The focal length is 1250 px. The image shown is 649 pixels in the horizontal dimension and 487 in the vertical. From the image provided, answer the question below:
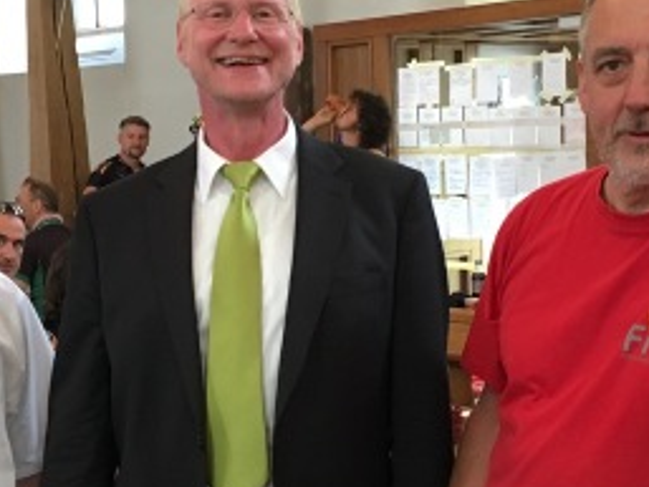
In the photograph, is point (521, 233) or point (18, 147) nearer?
point (521, 233)

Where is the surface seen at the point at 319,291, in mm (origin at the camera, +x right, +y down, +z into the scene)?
(-7, 69, 1794)

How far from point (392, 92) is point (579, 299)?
6.22 metres

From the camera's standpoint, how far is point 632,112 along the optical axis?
61.8 inches

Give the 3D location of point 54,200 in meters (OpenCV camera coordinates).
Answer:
(-1.42, -0.23, 6.54)

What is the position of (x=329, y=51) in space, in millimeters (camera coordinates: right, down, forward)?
(33, -1268, 8239)

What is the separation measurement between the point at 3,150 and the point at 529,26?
23.3ft

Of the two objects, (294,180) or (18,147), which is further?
(18,147)

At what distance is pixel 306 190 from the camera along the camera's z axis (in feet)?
6.14

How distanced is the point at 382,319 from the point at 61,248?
3902mm

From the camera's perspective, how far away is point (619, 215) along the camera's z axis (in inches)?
64.8

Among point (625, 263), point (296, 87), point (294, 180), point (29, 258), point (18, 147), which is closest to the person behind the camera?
point (625, 263)

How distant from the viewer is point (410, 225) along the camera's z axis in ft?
6.22

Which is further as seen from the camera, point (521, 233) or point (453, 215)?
point (453, 215)

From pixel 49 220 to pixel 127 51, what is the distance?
499 cm

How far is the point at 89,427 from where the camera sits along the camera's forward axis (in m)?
1.86

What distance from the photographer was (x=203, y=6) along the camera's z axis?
1815 mm

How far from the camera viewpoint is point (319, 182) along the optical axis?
1882 mm

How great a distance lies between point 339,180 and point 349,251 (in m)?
0.12

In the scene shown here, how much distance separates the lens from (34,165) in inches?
293

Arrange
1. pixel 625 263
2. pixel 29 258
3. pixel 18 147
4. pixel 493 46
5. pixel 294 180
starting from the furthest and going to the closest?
pixel 18 147 → pixel 493 46 → pixel 29 258 → pixel 294 180 → pixel 625 263

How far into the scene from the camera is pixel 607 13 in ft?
5.26

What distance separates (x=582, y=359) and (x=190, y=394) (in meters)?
0.56
